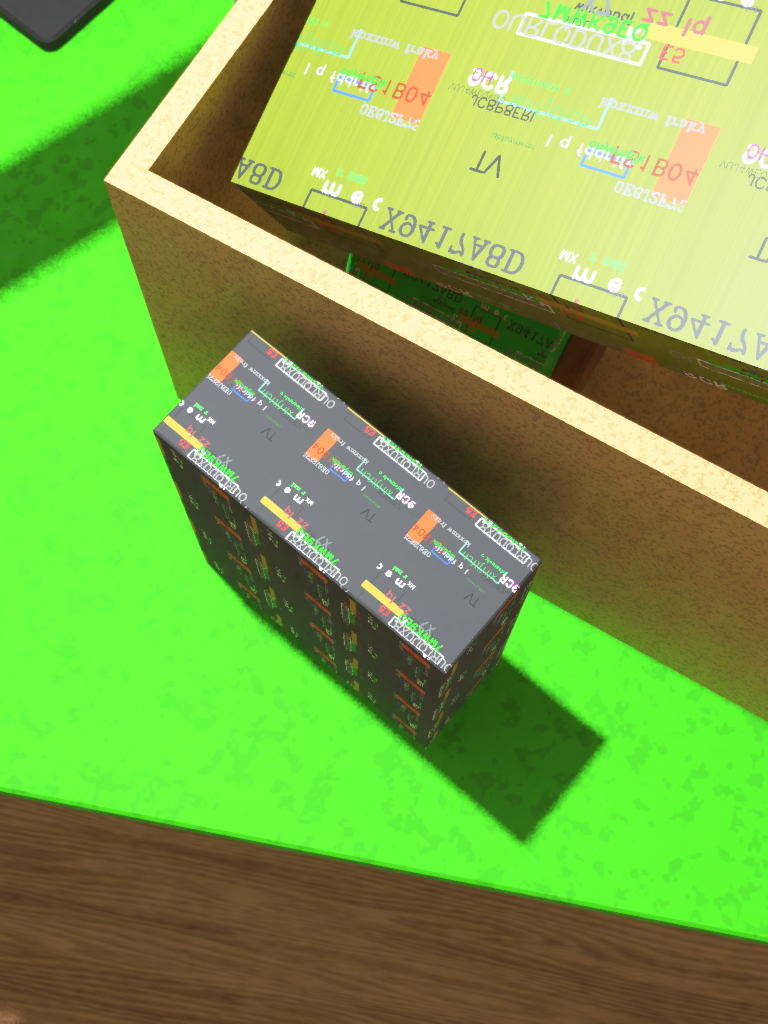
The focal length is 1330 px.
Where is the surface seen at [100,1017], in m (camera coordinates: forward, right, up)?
(1.295, -0.276, -0.493)

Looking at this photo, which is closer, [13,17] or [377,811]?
[377,811]

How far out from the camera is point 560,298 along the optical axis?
50.0cm

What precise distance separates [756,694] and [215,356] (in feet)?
1.04

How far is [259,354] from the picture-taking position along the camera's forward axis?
548mm

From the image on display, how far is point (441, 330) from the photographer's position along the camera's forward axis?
51.8 centimetres

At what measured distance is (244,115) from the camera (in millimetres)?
601

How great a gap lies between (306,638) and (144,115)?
0.35 meters

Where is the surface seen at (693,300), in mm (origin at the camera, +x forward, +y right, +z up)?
(478, 111, 76)

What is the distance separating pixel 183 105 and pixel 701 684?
0.39m

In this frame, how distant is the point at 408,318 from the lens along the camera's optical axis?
52.0 cm

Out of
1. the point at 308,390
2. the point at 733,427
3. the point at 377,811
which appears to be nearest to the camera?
the point at 308,390

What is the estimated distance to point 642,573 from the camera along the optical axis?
60.1 cm

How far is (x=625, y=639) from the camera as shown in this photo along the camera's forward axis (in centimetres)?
69.7

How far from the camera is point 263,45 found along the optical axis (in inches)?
22.90

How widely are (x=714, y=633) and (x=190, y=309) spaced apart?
0.939ft

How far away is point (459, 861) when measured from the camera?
2.188 ft

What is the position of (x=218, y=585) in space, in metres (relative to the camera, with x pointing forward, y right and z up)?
(0.712, -0.089, -0.039)

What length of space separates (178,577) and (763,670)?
0.30 meters

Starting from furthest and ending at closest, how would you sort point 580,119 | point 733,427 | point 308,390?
point 733,427 → point 308,390 → point 580,119

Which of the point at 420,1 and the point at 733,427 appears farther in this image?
the point at 733,427

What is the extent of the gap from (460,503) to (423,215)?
0.378 feet

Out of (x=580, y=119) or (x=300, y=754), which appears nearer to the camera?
(x=580, y=119)
